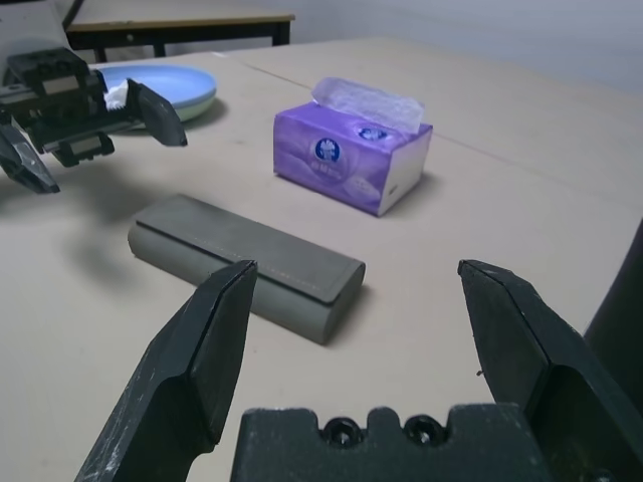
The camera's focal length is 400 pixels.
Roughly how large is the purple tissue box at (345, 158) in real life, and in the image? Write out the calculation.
Real span ~ 14.0 cm
Edge pixels: (275, 145), (420, 173)
Span in the image = sqrt((420 - 275)**2 + (173 - 145)**2) = 148 px
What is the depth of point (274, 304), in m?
0.232
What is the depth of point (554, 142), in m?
0.537
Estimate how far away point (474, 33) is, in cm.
113.3
